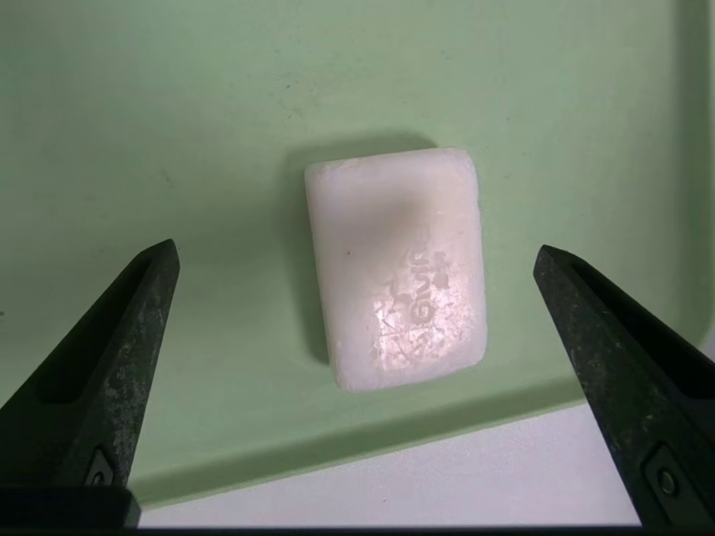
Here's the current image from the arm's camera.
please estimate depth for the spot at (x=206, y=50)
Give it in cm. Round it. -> Roughly 17 cm.
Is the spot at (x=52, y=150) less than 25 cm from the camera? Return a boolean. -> True
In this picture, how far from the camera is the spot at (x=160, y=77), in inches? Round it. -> Roughly 7 in.
